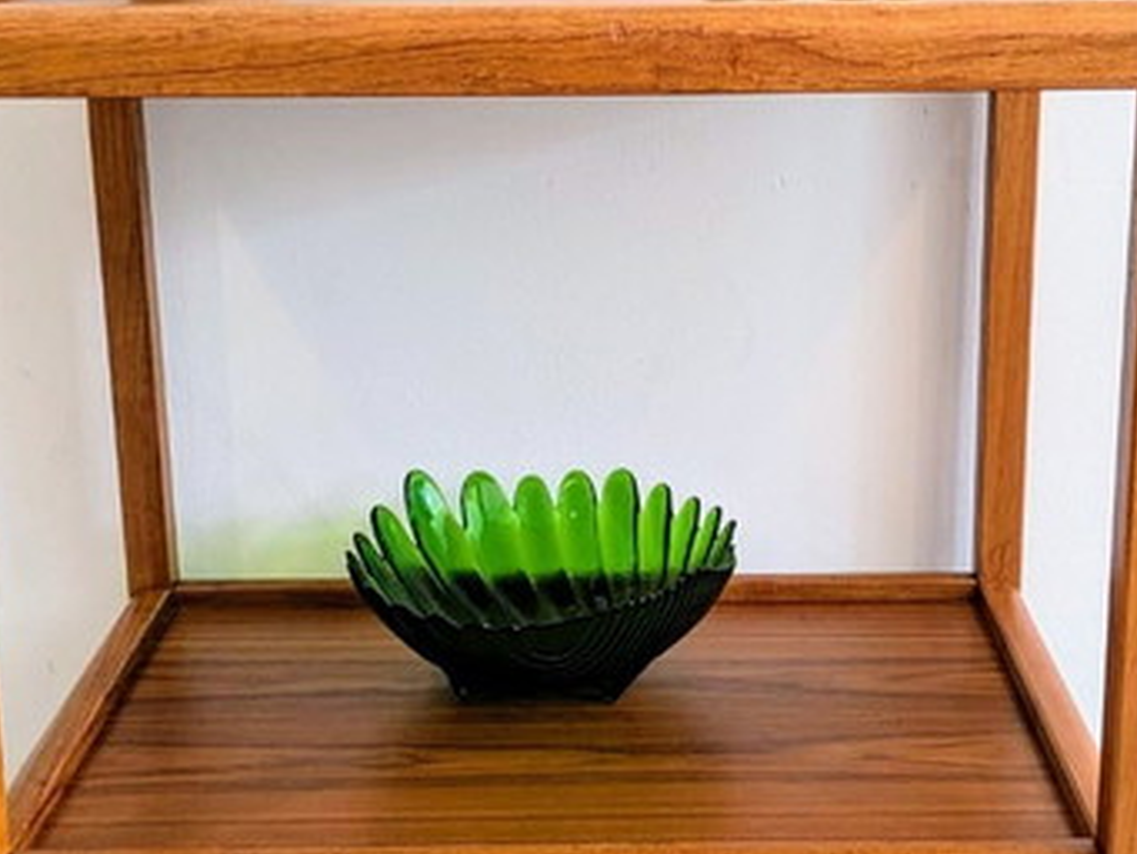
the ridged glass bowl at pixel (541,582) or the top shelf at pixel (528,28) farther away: ridged glass bowl
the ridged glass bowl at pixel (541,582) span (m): 0.21
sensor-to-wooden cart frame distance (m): 1.50
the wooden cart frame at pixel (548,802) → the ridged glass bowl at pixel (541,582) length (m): 0.16
